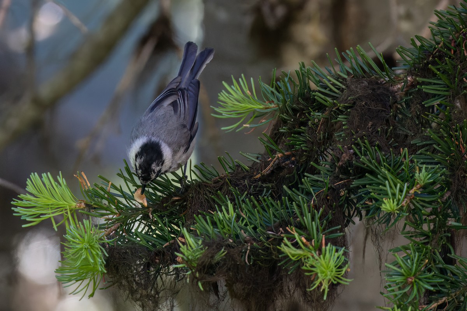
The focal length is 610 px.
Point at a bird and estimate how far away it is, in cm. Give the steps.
Location: (170, 121)
Edges: (142, 194), (205, 48)
Apparent span = √((205 - 142)² + (194 - 48)²) = 159 px
Physical span ≈ 11.8 cm
Distance = focal length × physical span / apparent span = 610 × 11.8 / 159 = 45.3 cm
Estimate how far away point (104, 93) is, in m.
0.503
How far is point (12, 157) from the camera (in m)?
0.485
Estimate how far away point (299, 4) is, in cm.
48.3
